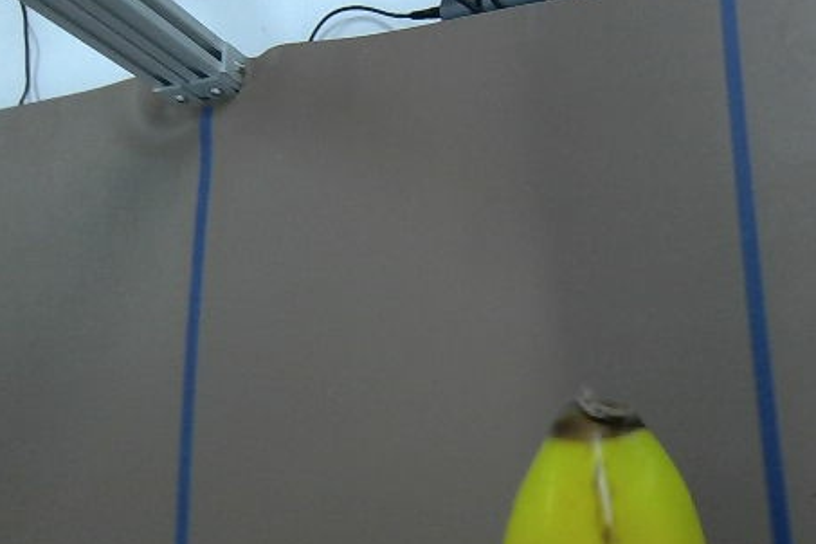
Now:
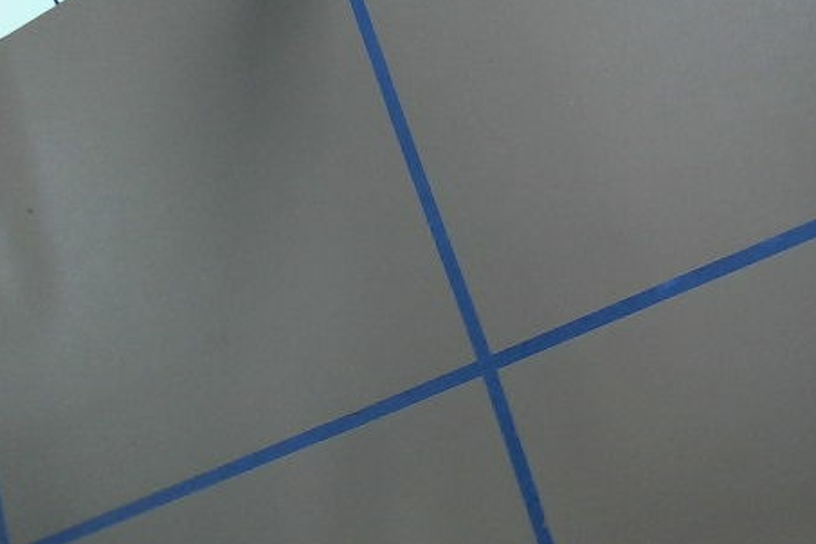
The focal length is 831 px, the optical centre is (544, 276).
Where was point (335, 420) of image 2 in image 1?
out of view
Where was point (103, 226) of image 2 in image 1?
out of view
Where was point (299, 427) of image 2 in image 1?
out of view
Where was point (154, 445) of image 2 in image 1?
out of view
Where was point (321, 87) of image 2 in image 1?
[145, 284]
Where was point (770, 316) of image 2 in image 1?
out of view
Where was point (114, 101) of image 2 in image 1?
out of view
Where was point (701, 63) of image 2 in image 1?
[441, 399]
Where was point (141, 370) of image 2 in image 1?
out of view
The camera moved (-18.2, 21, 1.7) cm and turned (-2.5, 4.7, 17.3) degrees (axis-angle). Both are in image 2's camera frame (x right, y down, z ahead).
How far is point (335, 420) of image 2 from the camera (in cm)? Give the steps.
Same point in image 1: out of view, so can't triangulate
Depth ≈ 55.4 cm
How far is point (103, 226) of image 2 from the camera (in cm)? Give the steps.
Same point in image 1: out of view, so can't triangulate
Depth ≈ 62.5 cm
